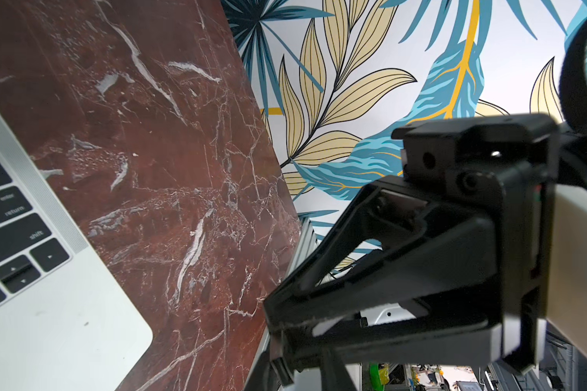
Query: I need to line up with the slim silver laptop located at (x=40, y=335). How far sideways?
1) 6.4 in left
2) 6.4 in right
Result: 1
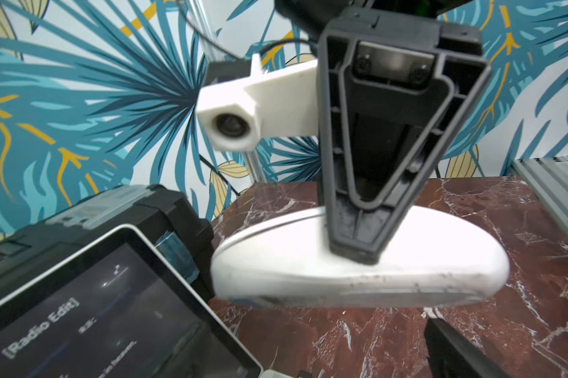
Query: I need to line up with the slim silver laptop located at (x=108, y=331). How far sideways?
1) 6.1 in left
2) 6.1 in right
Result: 1
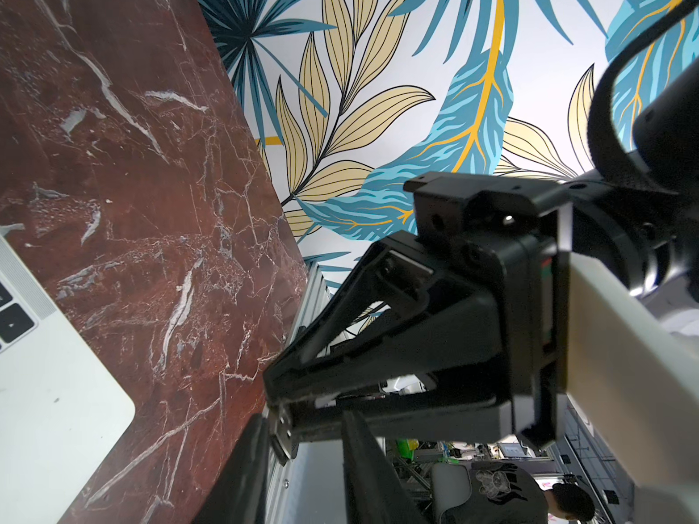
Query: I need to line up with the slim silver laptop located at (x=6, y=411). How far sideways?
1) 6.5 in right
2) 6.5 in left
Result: 2
